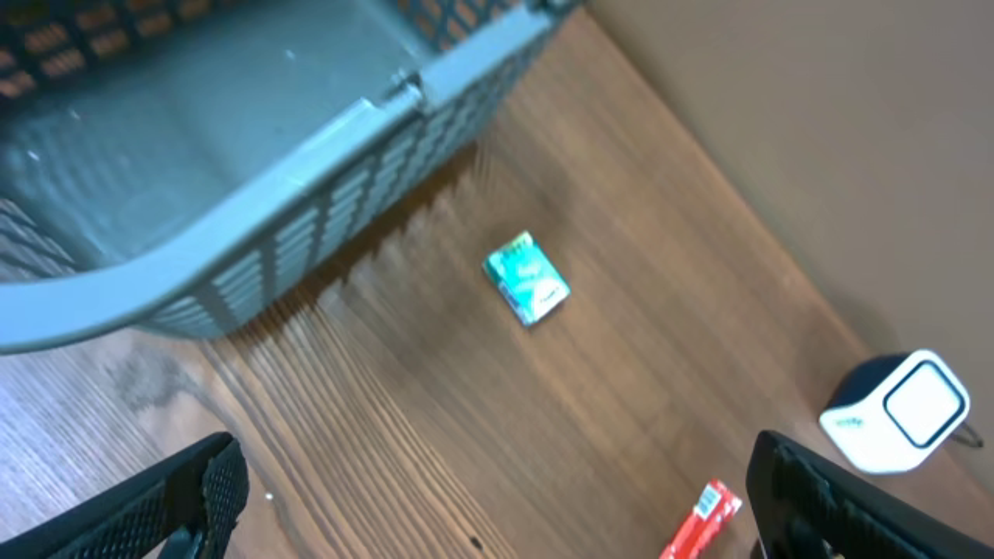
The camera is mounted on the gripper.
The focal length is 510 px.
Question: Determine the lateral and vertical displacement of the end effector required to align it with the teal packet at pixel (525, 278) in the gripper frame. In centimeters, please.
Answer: 2.5 centimeters to the right and 13.3 centimeters down

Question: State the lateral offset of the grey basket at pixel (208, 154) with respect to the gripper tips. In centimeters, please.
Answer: 24.0 centimeters to the left

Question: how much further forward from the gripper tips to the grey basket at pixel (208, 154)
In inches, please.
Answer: 13.7 inches

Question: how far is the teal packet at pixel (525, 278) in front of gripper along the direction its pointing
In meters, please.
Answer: 0.353 meters

